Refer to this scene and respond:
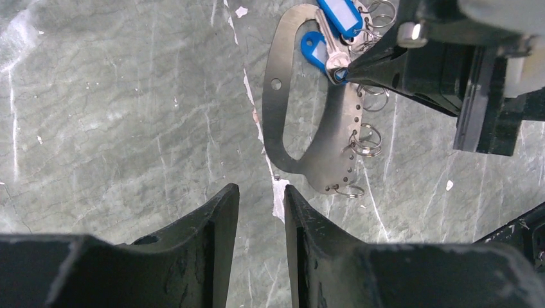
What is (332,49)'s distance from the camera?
209mm

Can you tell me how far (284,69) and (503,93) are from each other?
0.135 metres

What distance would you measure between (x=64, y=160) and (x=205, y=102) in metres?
0.088

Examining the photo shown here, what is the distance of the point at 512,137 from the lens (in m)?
0.090

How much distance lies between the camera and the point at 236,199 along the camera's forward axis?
0.140 m

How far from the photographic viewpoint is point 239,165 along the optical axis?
7.56 inches

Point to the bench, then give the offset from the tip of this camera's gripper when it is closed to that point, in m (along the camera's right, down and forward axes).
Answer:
(96,96), offset (-0.095, -0.052, 0.010)

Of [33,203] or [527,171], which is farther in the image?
[527,171]

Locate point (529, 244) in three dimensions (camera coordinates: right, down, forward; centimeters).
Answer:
(29.0, 10.0, 30.9)

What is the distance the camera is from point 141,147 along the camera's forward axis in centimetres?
17.0

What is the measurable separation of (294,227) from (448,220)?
0.250 m

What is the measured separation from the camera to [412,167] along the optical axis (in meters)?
0.247

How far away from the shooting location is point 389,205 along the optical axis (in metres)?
0.242

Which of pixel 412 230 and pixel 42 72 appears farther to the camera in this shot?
pixel 412 230

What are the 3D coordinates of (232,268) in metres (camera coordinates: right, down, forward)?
(-0.028, 0.080, 0.197)

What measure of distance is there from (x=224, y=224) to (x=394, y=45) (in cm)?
11.9

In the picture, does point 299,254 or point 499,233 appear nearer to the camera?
point 299,254

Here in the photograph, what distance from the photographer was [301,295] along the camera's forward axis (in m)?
0.068
